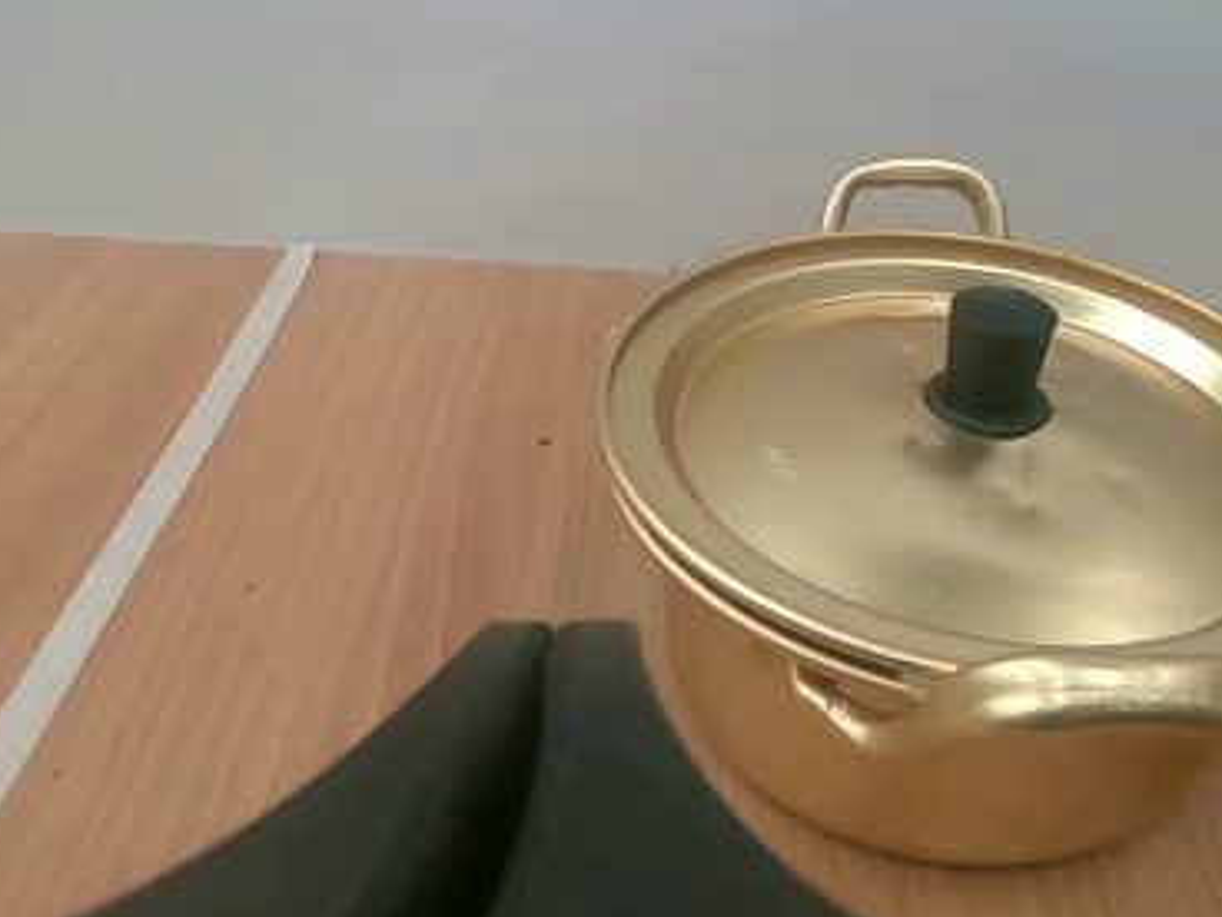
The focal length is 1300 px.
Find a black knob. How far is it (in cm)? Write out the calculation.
Location: (991, 357)
Opposite edges: (985, 436), (996, 287)
Span in the image = sqrt((996 - 985)^2 + (436 - 287)^2) = 149 px
Physical span: about 3.3 cm
Depth = focal length * physical span / span in the image = 1300 * 3.3 / 149 = 28.8 cm
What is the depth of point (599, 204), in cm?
48.3
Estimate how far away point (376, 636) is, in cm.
32.0
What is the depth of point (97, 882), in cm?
25.6
